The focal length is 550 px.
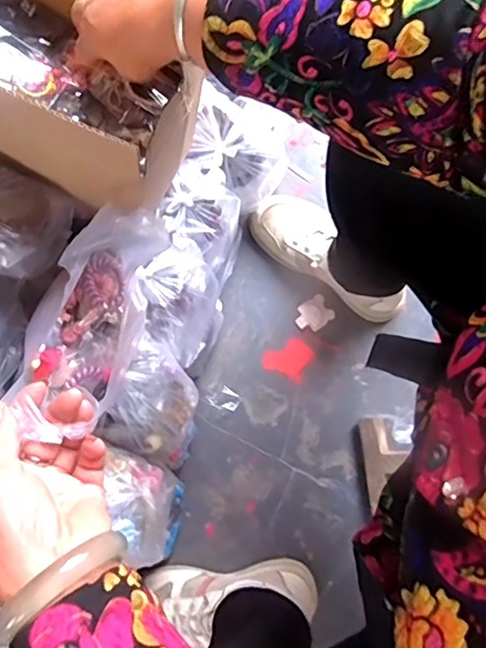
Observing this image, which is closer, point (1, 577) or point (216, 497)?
point (1, 577)

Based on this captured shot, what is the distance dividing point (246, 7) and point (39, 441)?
0.29 meters

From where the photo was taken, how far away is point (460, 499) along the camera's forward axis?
257 mm

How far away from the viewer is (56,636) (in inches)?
10.48

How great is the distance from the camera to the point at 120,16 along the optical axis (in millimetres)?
354

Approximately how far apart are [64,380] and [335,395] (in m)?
0.40

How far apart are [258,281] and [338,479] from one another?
0.29 m

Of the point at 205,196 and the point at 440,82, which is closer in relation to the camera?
the point at 440,82

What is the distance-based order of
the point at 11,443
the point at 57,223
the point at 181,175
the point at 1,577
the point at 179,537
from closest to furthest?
the point at 1,577, the point at 11,443, the point at 57,223, the point at 181,175, the point at 179,537

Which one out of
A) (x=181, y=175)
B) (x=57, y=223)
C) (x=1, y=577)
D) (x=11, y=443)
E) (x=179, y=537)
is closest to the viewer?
(x=1, y=577)

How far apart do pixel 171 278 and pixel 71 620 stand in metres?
0.38

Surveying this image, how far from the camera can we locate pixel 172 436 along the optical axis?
59.6cm

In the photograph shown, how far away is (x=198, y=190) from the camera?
24.94 inches

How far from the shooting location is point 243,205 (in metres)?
0.70

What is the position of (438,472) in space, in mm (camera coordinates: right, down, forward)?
(91, 68, 279)

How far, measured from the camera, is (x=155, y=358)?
582 millimetres

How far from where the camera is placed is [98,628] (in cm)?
27.7

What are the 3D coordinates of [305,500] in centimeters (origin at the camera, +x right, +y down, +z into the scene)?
(7.9, 22.7, 76.6)

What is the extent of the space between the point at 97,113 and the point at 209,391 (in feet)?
1.36

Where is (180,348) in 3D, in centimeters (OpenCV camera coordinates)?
(-7.3, 2.6, 63.2)

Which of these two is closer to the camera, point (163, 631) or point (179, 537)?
point (163, 631)

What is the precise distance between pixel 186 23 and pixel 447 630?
34.7cm

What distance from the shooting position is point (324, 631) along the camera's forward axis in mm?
739
